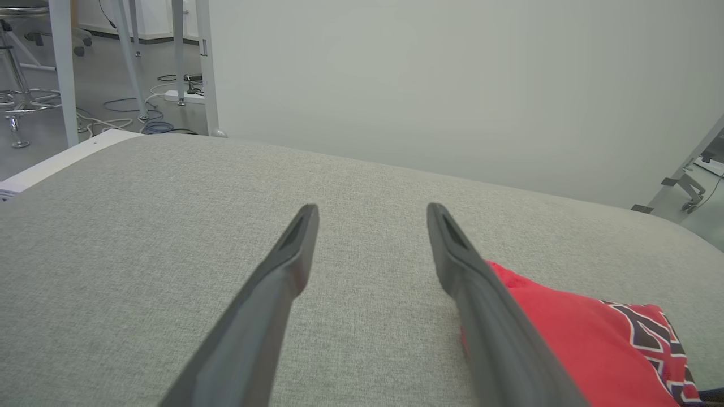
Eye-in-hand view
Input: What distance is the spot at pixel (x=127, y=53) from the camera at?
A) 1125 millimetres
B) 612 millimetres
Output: A
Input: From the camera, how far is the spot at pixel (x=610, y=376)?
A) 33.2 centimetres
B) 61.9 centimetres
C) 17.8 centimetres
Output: C
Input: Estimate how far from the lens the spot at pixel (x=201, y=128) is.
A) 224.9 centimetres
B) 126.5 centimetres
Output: B
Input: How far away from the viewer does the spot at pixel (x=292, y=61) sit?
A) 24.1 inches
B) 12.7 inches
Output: A
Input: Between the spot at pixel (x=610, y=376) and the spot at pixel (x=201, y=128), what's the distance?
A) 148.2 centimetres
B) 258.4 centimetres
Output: A
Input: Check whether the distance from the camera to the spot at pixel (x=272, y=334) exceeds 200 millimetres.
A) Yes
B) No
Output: B
